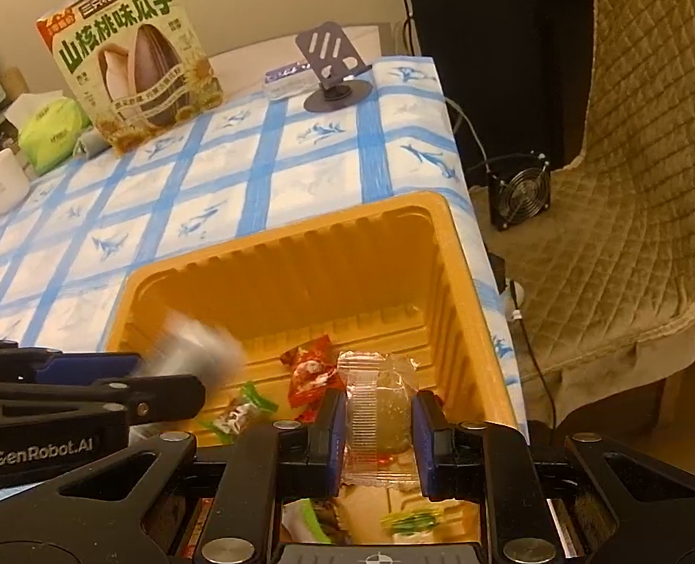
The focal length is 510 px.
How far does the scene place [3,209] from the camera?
0.716 m

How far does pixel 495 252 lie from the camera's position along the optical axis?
818 mm

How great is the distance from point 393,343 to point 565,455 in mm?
232

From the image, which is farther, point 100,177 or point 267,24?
point 267,24

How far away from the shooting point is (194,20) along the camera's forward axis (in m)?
1.234

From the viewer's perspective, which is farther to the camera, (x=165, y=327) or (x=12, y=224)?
(x=12, y=224)

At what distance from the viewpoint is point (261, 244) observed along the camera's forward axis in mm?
318

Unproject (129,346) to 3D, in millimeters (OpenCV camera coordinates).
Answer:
(-134, 40, 296)

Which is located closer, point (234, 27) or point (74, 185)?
point (74, 185)

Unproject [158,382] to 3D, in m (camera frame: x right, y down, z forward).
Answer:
(-0.071, 0.037, 0.182)

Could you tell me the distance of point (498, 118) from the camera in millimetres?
1066

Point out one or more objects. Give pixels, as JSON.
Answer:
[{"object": "crinkly clear-wrapped candy", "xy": [379, 409]}]

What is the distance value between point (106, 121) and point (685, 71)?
31.57 inches

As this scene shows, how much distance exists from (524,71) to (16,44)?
148.2cm

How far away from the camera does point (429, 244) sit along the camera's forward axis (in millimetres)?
298

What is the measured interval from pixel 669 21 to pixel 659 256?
0.356 meters

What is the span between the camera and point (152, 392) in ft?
0.584

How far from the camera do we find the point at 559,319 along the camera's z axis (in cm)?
69.4
